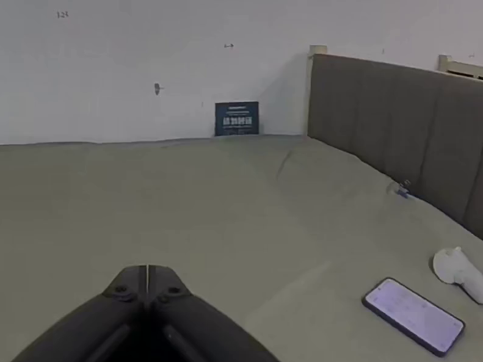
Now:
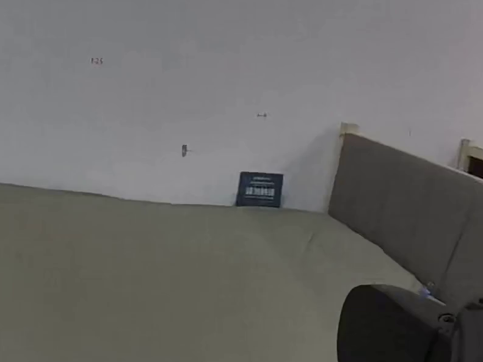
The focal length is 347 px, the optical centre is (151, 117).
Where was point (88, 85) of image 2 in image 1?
[57, 39]
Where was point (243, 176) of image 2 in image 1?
[218, 107]
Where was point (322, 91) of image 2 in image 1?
[285, 17]
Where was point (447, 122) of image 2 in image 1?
[421, 38]
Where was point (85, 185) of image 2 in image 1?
[68, 135]
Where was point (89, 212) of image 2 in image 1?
[71, 156]
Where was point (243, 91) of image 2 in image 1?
[207, 25]
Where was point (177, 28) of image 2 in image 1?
out of view
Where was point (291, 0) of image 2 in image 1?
out of view
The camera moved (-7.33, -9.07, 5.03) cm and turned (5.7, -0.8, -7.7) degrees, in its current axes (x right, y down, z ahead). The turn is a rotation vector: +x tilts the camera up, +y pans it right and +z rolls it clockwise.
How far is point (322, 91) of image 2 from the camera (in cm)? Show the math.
Same point in image 1: (285, 17)
Lens distortion: too large to triangulate
Estimated depth: about 121.1 cm
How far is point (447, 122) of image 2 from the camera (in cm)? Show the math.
Same point in image 1: (421, 38)
Lens distortion: too large to triangulate
Estimated depth: about 125.1 cm
